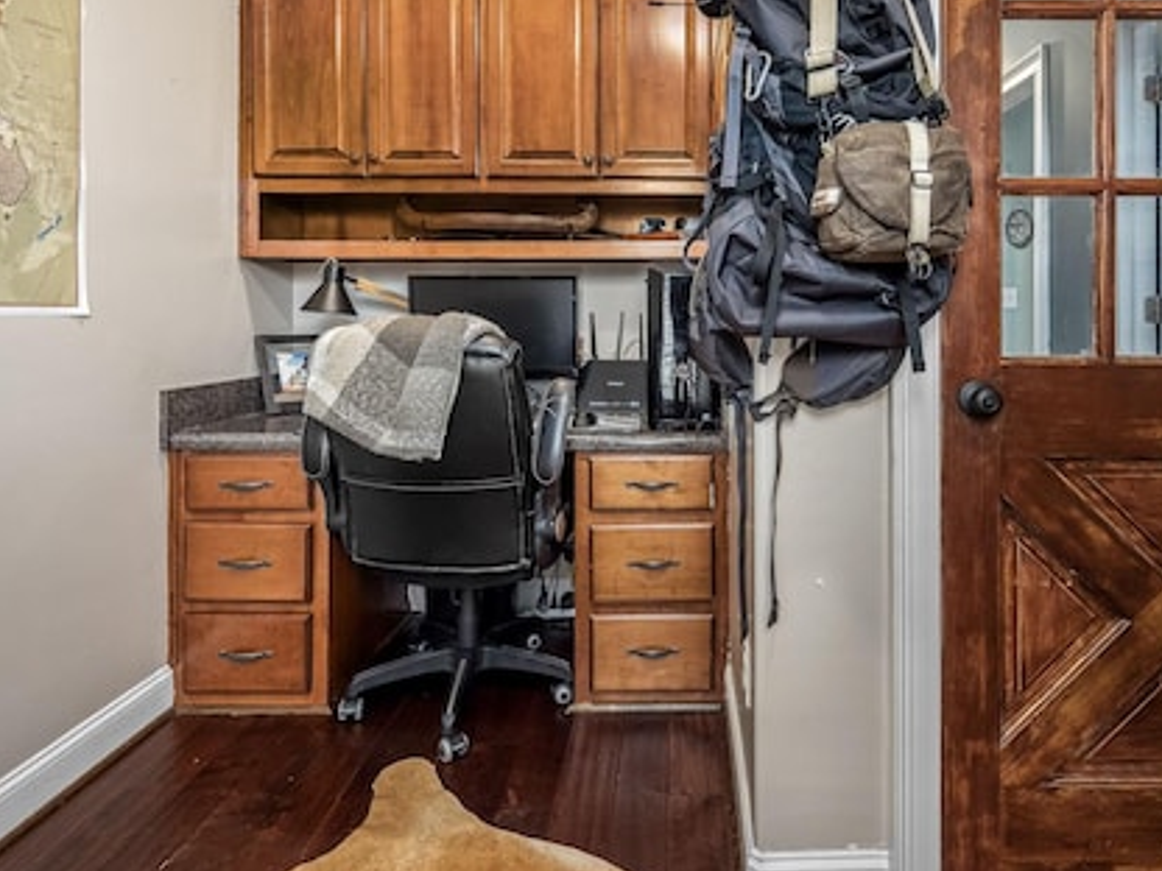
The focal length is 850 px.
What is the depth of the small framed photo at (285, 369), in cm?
287.5
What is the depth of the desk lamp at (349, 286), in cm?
279.5
